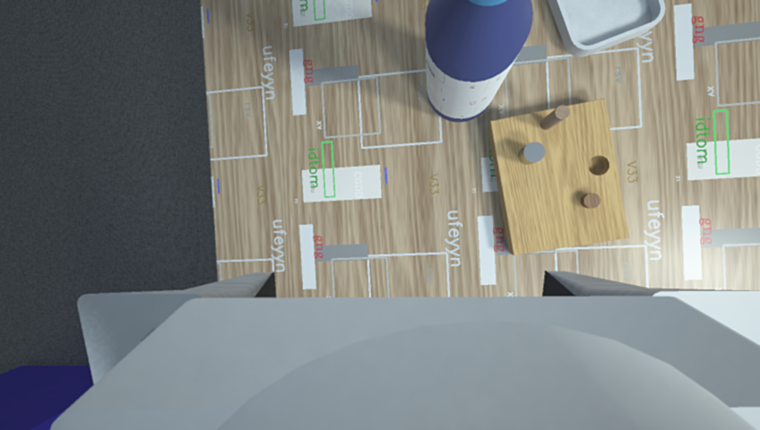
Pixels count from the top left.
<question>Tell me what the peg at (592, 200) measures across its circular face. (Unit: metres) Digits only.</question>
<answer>0.012</answer>
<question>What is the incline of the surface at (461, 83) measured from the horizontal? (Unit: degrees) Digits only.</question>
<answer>90</answer>
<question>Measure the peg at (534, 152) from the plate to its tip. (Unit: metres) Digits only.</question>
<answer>0.019</answer>
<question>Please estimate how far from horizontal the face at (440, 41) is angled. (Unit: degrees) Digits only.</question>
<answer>67</answer>
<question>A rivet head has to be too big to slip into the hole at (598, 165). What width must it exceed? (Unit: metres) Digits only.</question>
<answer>0.016</answer>
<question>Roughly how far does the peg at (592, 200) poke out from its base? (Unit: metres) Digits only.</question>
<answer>0.008</answer>
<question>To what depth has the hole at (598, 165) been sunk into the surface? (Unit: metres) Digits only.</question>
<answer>0.011</answer>
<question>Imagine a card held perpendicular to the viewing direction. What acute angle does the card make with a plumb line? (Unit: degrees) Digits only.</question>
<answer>82</answer>
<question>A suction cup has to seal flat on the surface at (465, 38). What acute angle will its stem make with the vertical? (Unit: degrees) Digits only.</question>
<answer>67</answer>
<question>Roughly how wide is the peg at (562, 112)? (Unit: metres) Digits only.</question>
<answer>0.010</answer>
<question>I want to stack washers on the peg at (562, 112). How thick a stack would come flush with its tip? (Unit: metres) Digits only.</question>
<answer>0.037</answer>
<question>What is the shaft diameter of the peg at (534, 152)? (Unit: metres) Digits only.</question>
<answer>0.015</answer>
